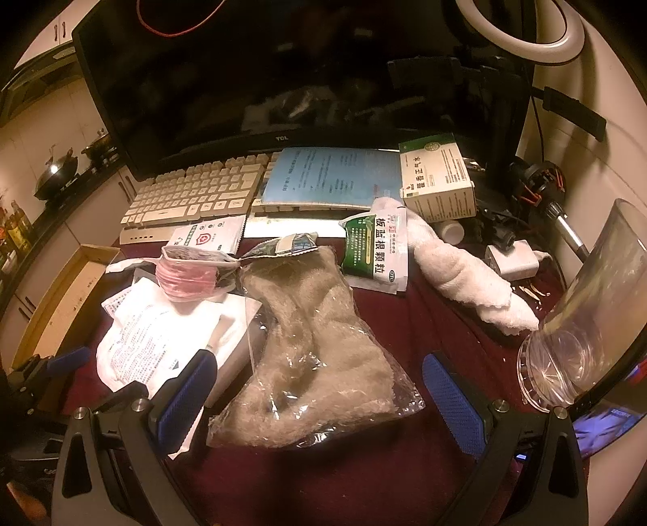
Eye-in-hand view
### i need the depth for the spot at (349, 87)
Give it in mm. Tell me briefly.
From the lens, the spot at (349, 87) is about 243 mm away.

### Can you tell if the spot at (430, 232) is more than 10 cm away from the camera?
Yes

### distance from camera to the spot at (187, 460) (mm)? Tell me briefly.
Looking through the camera, the spot at (187, 460) is about 130 mm away.

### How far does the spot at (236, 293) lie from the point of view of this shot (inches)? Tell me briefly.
Measured from the camera, the spot at (236, 293) is 7.9 in away.

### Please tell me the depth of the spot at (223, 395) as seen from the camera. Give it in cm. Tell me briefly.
The spot at (223, 395) is at a depth of 16.5 cm.

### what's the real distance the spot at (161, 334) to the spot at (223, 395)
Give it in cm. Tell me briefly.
Between the spot at (161, 334) and the spot at (223, 395), the distance is 6.8 cm.

